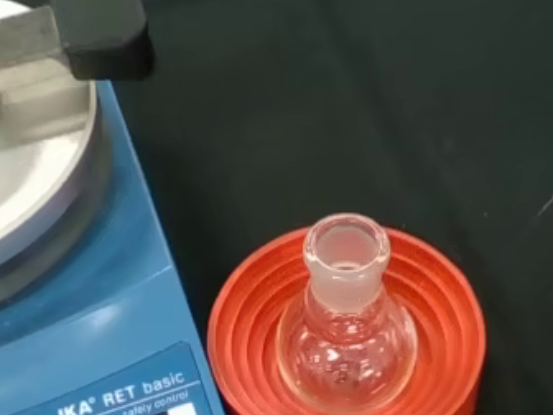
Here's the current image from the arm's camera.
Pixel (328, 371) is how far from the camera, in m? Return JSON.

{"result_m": 0.33}

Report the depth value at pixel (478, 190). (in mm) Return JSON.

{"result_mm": 437}

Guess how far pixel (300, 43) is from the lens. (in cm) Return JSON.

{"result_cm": 50}

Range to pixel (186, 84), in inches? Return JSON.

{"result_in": 19}

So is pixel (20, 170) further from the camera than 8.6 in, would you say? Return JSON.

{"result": true}

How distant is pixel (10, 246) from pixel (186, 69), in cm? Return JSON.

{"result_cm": 19}

